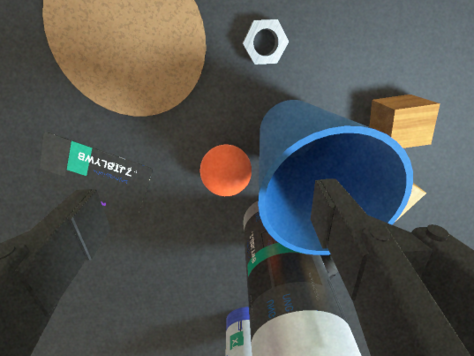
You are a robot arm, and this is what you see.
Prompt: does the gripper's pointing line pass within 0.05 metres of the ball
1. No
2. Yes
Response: 2

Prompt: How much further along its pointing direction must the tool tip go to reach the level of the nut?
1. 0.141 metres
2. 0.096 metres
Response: 2

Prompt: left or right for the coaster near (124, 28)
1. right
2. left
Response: 2

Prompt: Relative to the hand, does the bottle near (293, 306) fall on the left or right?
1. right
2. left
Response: 1

